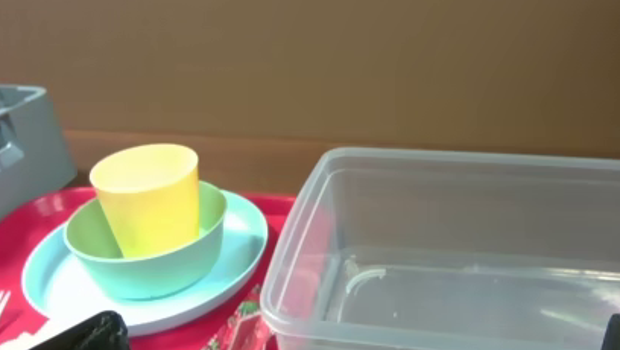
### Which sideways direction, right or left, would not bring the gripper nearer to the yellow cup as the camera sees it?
right

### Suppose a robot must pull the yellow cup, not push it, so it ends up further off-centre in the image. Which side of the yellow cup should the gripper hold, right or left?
left

